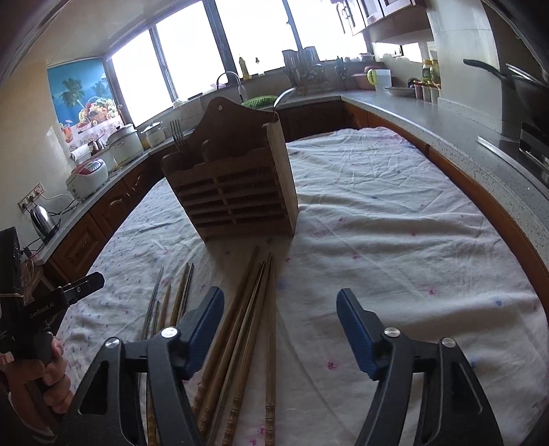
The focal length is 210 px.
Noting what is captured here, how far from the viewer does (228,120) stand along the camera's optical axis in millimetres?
235

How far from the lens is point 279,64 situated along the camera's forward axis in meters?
1.383

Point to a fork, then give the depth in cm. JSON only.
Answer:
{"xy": [177, 135], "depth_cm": 24.5}

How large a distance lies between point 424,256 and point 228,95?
1.849 meters

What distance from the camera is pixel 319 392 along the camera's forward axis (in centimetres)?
12.3

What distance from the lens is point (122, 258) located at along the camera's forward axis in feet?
1.103

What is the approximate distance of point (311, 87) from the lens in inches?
50.68

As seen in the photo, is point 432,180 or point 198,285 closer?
point 198,285

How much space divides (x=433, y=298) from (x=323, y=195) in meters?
0.214

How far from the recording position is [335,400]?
115 mm

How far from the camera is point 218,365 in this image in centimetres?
15.8

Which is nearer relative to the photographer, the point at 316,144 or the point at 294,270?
the point at 294,270

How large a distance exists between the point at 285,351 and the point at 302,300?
52 millimetres

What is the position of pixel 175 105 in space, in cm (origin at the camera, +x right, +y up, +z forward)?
(-99.1, 123.6, 156.4)

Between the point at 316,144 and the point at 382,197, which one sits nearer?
the point at 382,197

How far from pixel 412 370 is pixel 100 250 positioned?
1312 millimetres

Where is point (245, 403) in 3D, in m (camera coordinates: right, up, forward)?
(-0.027, -0.134, 0.126)

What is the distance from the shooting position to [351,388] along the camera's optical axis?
0.119m

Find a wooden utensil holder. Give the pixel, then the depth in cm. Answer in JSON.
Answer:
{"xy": [237, 182], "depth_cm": 22.6}
